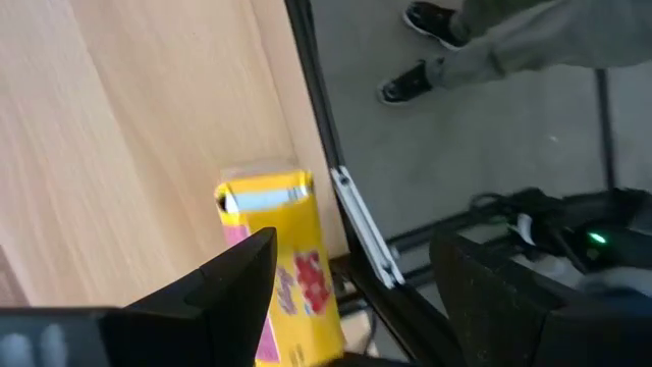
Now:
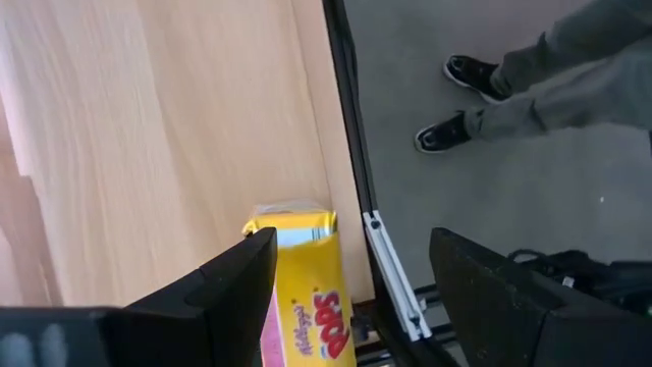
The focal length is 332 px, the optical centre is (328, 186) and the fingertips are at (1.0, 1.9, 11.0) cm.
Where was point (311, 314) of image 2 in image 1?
[293, 274]
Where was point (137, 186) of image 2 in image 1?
[86, 164]
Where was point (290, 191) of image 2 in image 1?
[255, 152]
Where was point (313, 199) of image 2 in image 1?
[280, 157]
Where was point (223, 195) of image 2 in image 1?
[183, 163]
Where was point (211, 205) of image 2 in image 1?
[171, 175]
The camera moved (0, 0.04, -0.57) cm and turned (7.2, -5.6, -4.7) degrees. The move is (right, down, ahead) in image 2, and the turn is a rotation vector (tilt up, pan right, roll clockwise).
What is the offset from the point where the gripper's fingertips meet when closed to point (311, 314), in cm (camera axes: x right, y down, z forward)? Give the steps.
Same point in image 1: (293, 274)
Lens distortion: small
With the camera's turn undone = (293, 274) rotated by (-7.2, 5.6, 4.7) degrees = (316, 318)
Shift in x = 316 - 311 = 5 px, too small to triangulate
Depth ≈ 15.8 cm
Right of the camera = (x - centre x) · depth / focal length = (311 - 328) · 15.8 / 332 = -0.8 cm
Down from the camera = (y - centre y) · depth / focal length = (314 - 186) · 15.8 / 332 = 6.1 cm
From the fingertips = (right, down, depth) - fingertips = (-0.8, 6.1, 15.8) - (1.0, 1.9, 11.0) = (-1.8, 4.2, 4.8) cm
Is that point where the fingertips would close? no
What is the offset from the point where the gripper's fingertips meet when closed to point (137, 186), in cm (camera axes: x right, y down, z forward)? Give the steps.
Same point in image 1: (86, 164)
Lens distortion: small
With the camera's turn undone = (86, 164) rotated by (-7.2, 5.6, 4.7) degrees = (134, 189)
Shift in x = 134 - 137 = -3 px, too small to triangulate
Depth ≈ 23.2 cm
Right of the camera ≈ -13.5 cm
Down from the camera ≈ 0.0 cm
From the fingertips = (right, down, depth) - fingertips = (-13.5, 0.0, 23.2) - (1.0, 1.9, 11.0) = (-14.5, -1.9, 12.2) cm
Is that point where the fingertips would close? no
